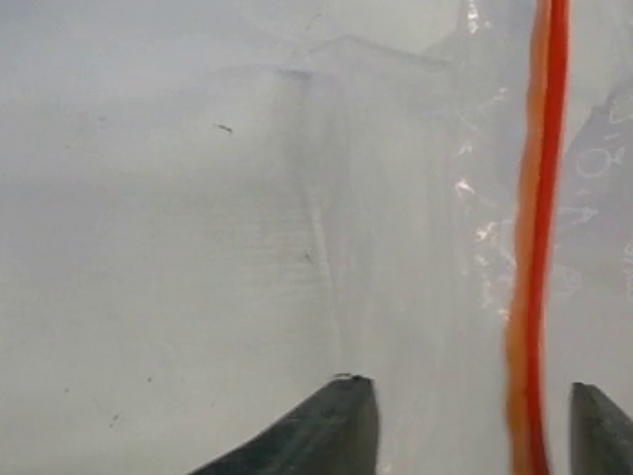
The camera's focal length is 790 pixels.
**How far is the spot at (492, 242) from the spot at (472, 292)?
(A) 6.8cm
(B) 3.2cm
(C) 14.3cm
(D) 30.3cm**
B

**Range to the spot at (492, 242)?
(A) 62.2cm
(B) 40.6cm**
B

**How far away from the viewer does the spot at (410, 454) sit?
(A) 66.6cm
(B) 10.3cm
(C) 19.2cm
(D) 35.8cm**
D

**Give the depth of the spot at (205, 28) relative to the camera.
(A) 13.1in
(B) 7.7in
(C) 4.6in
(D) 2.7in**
A

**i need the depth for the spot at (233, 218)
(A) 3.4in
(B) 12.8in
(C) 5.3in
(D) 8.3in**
B

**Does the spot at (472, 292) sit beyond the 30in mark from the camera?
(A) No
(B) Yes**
A

